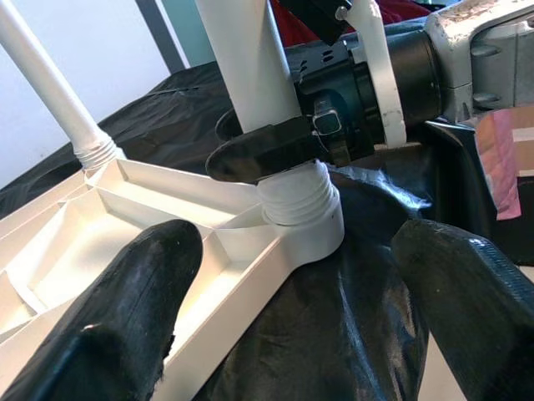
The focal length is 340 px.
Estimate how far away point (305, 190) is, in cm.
20.2
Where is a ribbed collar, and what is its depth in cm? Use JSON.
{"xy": [300, 205], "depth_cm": 20.6}
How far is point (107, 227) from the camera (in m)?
0.33
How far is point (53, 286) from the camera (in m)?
0.28
